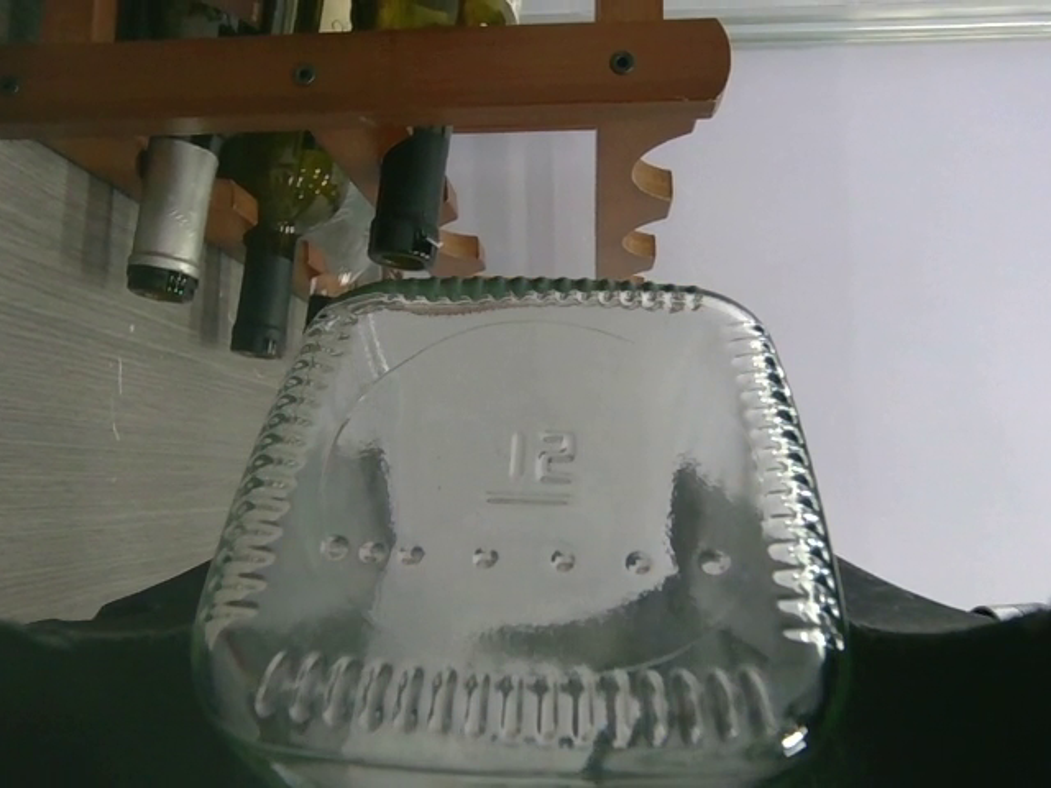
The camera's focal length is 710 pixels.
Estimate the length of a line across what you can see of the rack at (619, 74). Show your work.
Actual size ≈ 23.4 cm
Edge pixels: (39, 36), (661, 144)
Apparent size = √((661 − 39)² + (144 − 36)²) = 631 px
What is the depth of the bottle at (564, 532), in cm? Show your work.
Actual size ≈ 5.8 cm
Edge pixels: (224, 532), (825, 532)
Apparent size = 825 − 224 = 601 px
Distance from the camera = focal length × actual size ÷ apparent size = 710 × 5.8 ÷ 601 = 6.9 cm
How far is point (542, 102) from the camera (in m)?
0.242
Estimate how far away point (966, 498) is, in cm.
70.0
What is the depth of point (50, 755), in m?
0.052
